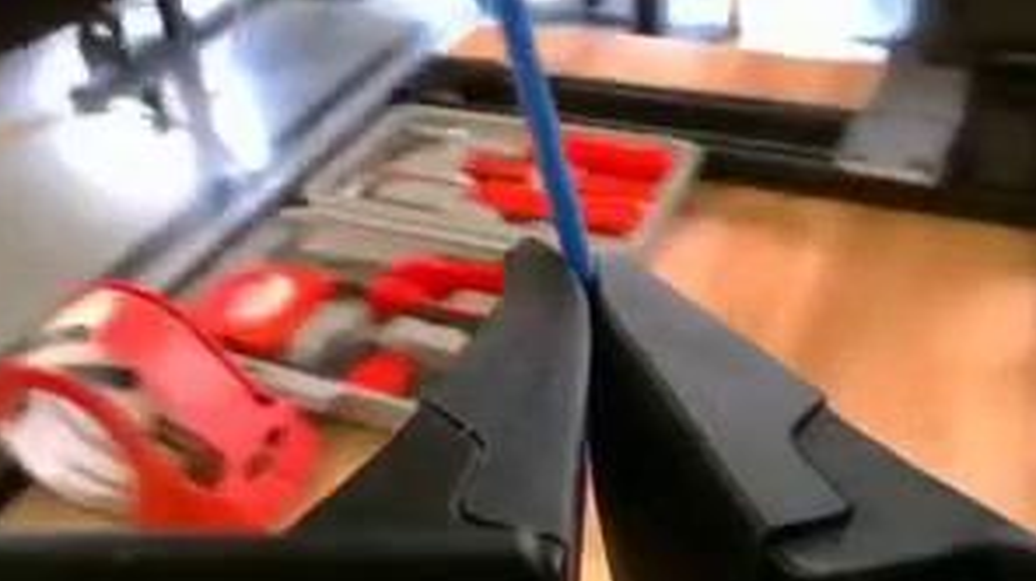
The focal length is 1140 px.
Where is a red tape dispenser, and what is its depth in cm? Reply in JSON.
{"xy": [124, 411], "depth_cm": 43.9}
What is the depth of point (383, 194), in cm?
61.2
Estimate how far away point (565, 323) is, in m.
0.09
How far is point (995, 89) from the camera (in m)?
0.58
